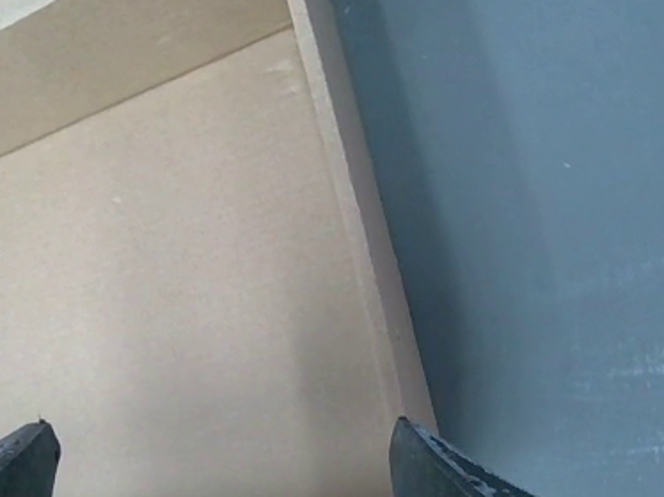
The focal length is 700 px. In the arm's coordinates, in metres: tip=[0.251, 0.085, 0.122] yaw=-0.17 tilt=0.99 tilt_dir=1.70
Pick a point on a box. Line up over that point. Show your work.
Box: at (103, 226)
Where the gripper would land: (351, 415)
Offset right in the image ≈ -0.103 m
Offset up in the image ≈ 0.077 m
Image right, in the arm's axes = (cos(yaw), sin(yaw)) = (cos(-0.17), sin(-0.17)) = (0.986, -0.169)
Image up, in the arm's axes = (-sin(yaw), cos(yaw)) = (0.169, 0.986)
Move = offset right * image right + offset up * image up = -0.103 * (0.986, -0.169) + 0.077 * (0.169, 0.986) = (-0.089, 0.093) m
Goal = tip + move = (0.251, 0.085) + (-0.089, 0.093) = (0.162, 0.178) m
Distance to move = sqrt((-0.089)^2 + 0.093^2) = 0.129 m
Lined up to begin with (within 0.02 m)? 0.129 >= 0.02, so no
